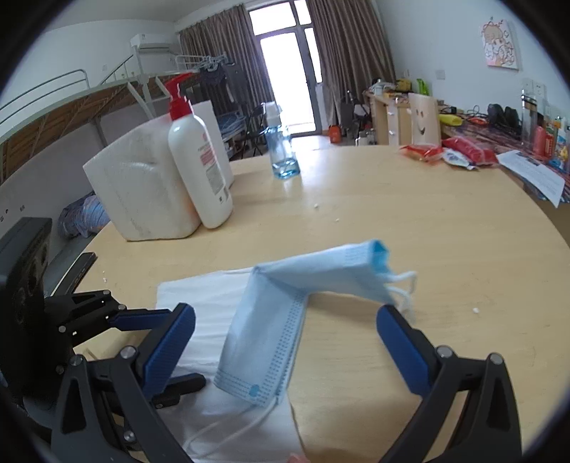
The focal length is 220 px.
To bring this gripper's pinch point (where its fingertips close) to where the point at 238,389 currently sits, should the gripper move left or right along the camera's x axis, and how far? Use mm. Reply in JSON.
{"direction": "left", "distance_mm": 28}

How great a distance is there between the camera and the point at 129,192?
0.233 metres

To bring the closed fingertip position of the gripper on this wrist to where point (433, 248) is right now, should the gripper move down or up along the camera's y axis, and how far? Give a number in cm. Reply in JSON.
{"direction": "up", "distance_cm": 3.2}

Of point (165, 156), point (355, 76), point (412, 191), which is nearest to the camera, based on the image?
point (165, 156)

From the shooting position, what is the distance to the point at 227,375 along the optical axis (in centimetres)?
10.5

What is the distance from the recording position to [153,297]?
7.81 inches

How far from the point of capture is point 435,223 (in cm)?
19.6

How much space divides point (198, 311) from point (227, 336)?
65 millimetres

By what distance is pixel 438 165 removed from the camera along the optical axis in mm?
299

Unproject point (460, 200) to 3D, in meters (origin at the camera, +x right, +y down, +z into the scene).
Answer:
(0.231, -0.056, 0.217)

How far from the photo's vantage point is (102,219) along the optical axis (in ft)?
3.337

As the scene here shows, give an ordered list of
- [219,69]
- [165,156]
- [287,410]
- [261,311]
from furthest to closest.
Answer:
1. [219,69]
2. [165,156]
3. [261,311]
4. [287,410]

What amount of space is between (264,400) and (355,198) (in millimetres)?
237

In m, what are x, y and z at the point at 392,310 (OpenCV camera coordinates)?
(0.053, 0.034, 0.097)

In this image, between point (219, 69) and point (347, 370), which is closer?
point (347, 370)

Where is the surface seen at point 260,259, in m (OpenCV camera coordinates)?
(-0.024, 0.016, 0.212)

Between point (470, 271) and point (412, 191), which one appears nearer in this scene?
point (470, 271)

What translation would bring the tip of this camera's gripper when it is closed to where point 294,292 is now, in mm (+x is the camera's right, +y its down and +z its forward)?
(5, -1, 24)

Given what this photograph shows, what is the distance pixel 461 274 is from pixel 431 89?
2.230 meters

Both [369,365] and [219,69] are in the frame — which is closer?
[369,365]

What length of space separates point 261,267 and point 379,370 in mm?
103

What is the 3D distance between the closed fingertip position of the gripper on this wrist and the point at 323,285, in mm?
26

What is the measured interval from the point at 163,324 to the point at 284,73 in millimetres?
3849

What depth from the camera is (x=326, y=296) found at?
0.534 ft

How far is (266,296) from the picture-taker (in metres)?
0.141

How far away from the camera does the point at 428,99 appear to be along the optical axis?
1.736 ft

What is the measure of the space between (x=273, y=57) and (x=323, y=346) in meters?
3.926
